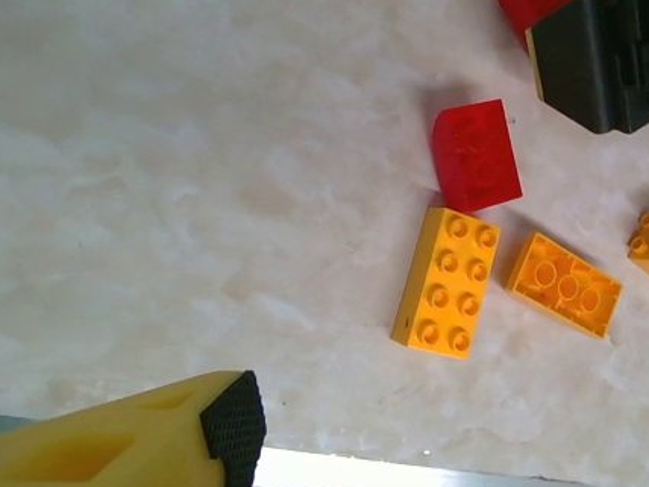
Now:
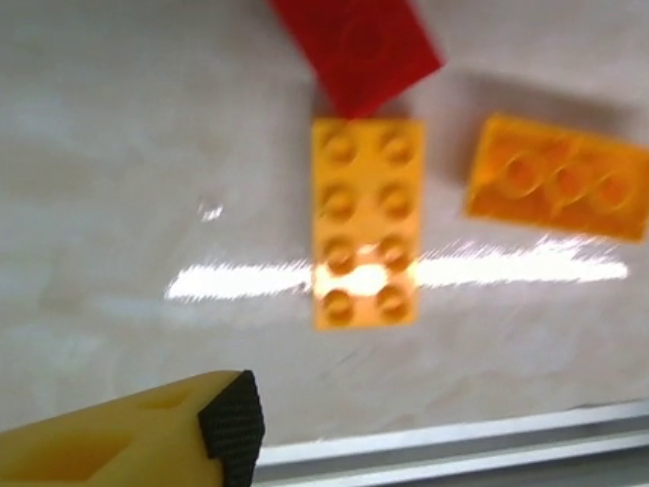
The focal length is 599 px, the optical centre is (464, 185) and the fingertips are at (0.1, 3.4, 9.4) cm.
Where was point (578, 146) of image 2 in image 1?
[575, 266]
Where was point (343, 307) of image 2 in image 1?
[431, 333]
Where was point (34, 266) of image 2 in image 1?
[231, 259]
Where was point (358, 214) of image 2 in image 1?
[457, 272]
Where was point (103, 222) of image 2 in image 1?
[287, 241]
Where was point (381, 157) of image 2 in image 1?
[477, 239]
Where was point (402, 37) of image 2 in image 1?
[504, 175]
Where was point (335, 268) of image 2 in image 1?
[434, 303]
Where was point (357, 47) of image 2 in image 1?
[479, 174]
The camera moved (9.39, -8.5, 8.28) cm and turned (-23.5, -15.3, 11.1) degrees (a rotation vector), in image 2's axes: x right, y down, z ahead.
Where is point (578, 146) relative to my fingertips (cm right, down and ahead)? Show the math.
Match in image 1: (575, 266)
Lens distortion: small
With the camera's turn undone = (575, 266) rotated by (23.5, 15.3, -11.1) degrees = (753, -33)
Parallax in y = -33 - 146 = -179 px
Pixels from centre = -33 - 185 = -218 px
Depth = (focal length * move down - pixels from centre * move ahead) / parallax = (599 * (-8.5) - (-218) * 8.28) / (-179) = (-5091.5 - (-1805.04)) / (-179) = -3286.46 / (-179) = 18.4 cm
Right of the camera = (x - centre x) * depth / focal length = (578 - 464) * 18.4 / 599 = 3.5 cm
Down from the camera = (y - centre y) * depth / focal length = (146 - 185) * 18.4 / 599 = -1.2 cm
Offset = (right, down, depth) - fingertips = (3.5, -1.2, 18.4) - (0.1, 3.4, 9.4) = (3.4, -4.6, 9.0) cm
Would the fingertips close on that exact spot? no
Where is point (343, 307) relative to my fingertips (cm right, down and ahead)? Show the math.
Match in image 1: (431, 333)
Lens distortion: small
With the camera's turn undone = (431, 333) rotated by (23.5, 15.3, -11.1) degrees = (599, 72)
Parallax in x = 599 - 343 = 256 px
Pixels from centre = 599 - 464 = 135 px
Depth = (focal length * move right - pixels from centre * move ahead) / parallax = (599 * 9.39 - 135 * 8.28) / 256 = (5624.61 - 1117.8) / 256 = 4506.81 / 256 = 17.6 cm
Right of the camera = (x - centre x) * depth / focal length = (343 - 464) * 17.6 / 599 = -3.6 cm
Down from the camera = (y - centre y) * depth / focal length = (307 - 185) * 17.6 / 599 = 3.6 cm
Offset = (right, down, depth) - fingertips = (-3.6, 3.6, 17.6) - (0.1, 3.4, 9.4) = (-3.7, 0.2, 8.2) cm
Would the fingertips close on that exact spot? no
